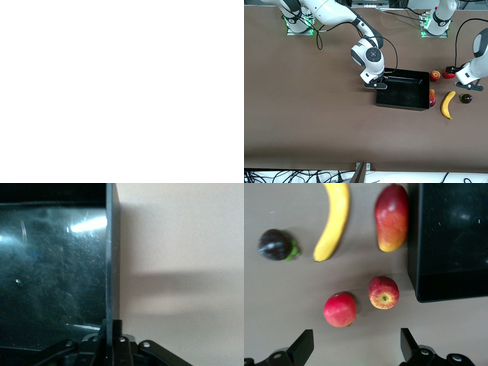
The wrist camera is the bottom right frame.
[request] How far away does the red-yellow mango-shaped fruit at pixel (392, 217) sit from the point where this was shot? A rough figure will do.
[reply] The red-yellow mango-shaped fruit at pixel (392, 217) has a depth from the camera of 26 centimeters.
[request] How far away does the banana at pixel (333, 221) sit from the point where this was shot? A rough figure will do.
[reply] The banana at pixel (333, 221) has a depth from the camera of 28 centimeters.
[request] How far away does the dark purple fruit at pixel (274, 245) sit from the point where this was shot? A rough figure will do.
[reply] The dark purple fruit at pixel (274, 245) has a depth from the camera of 28 centimeters.
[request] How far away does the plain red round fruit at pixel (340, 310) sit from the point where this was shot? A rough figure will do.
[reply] The plain red round fruit at pixel (340, 310) has a depth from the camera of 33 centimeters.
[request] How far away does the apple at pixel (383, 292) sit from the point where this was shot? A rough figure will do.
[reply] The apple at pixel (383, 292) has a depth from the camera of 31 centimeters.
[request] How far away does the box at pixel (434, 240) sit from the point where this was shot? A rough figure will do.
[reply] The box at pixel (434, 240) has a depth from the camera of 33 centimeters.
